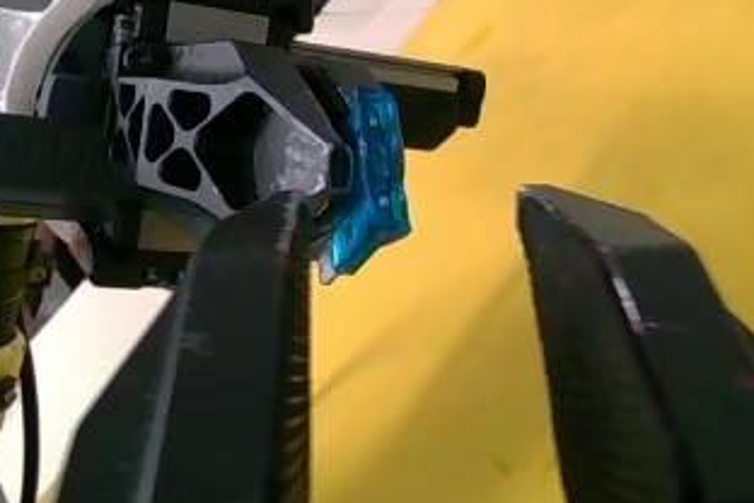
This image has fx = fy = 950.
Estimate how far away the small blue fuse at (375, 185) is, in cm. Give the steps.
Actual size ≈ 2.0 cm
Endpoints: (361, 266), (393, 92)
Apparent size = sqrt((393 - 361)^2 + (266 - 92)^2) = 177 px
Depth = focal length * actual size / apparent size = 950 * 2.0 / 177 = 10.7 cm
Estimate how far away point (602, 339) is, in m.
0.074
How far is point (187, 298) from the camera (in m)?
0.074
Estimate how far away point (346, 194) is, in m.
0.107
